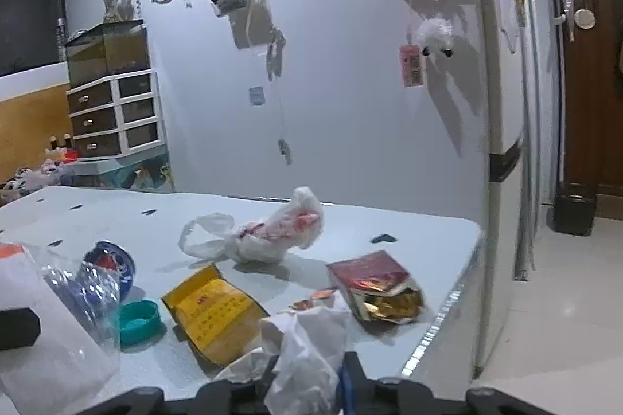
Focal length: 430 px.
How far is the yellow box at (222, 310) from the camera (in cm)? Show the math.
Actual size ≈ 5.6 cm
Edges: (185, 338), (246, 294)
Size in the image = √((246 - 185)² + (338 - 294)²) = 75 px
Distance = focal length · actual size / size in the image = 430 · 5.6 / 75 = 32.1 cm
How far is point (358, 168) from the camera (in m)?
1.141
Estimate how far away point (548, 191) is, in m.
2.401
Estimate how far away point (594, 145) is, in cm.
239.7
